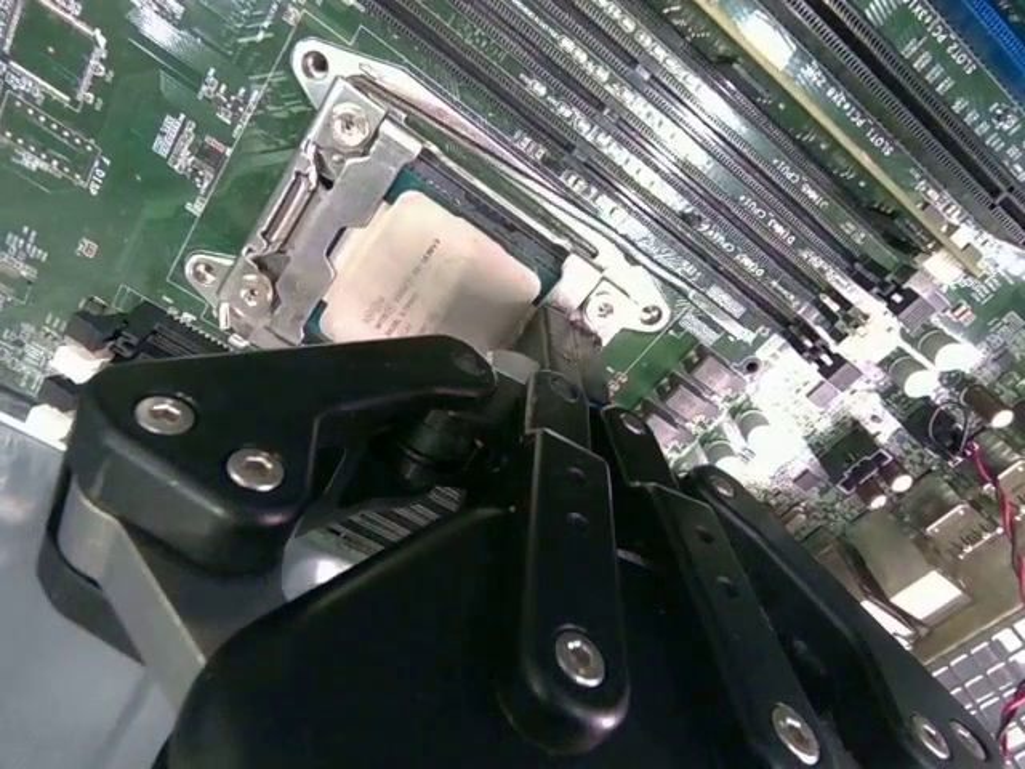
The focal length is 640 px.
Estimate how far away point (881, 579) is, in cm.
17.6
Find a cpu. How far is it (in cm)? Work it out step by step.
Location: (434, 273)
Opposite edges: (348, 251), (511, 343)
Span in the image = sqrt((511 - 348)**2 + (343 - 251)**2) = 187 px
True span ~ 4.4 cm
Depth = focal length * true span / span in the image = 640 * 4.4 / 187 = 15.1 cm
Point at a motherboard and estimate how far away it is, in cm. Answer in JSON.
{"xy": [96, 143], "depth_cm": 14.0}
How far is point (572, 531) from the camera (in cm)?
8.3
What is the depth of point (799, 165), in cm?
14.2
